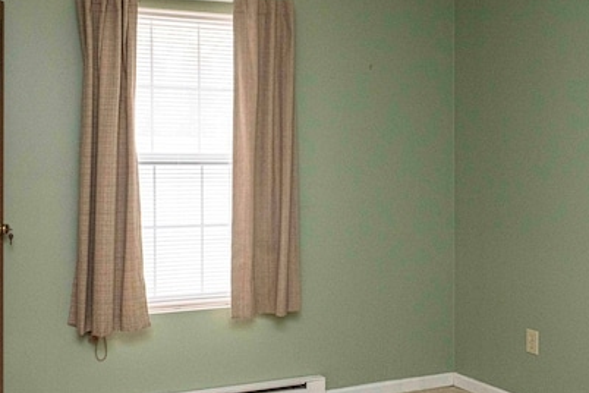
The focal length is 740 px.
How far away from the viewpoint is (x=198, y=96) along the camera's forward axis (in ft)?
11.7

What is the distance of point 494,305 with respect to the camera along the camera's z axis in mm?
4059

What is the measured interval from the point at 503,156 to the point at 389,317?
1073mm

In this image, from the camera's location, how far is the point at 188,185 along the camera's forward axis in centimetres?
358

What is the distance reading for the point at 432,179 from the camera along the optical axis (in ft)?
14.1

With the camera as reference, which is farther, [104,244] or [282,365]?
[282,365]

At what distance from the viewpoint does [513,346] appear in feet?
12.9

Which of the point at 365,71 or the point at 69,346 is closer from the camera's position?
the point at 69,346

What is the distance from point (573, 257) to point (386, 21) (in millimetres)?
1599

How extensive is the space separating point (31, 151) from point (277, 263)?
51.3 inches

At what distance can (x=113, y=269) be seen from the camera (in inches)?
129

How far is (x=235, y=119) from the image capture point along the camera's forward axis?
3.58 metres

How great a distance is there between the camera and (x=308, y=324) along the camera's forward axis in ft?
12.8

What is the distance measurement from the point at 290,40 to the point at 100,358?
181cm

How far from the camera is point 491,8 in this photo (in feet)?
13.3

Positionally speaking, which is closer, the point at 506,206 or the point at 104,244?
the point at 104,244

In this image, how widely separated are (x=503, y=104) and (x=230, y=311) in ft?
5.92

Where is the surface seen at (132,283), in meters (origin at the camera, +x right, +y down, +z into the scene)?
(-0.74, 0.40, 3.30)

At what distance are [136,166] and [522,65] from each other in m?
2.03

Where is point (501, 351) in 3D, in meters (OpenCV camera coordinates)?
(1.11, 0.83, 4.01)

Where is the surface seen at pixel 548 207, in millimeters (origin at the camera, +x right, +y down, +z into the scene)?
(1250, 56, 3721)
